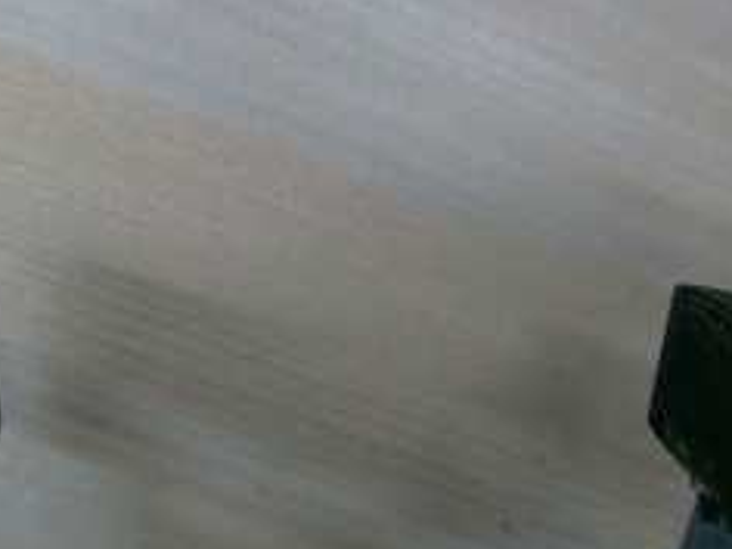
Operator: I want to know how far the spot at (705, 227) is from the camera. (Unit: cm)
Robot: 12 cm
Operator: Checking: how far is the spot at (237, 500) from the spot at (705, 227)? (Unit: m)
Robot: 0.09 m
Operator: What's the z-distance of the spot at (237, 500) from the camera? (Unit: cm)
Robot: 11 cm
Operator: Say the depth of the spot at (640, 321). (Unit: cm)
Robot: 12 cm
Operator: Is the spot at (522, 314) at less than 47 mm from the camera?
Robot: no
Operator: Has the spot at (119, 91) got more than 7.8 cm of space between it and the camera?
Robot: yes
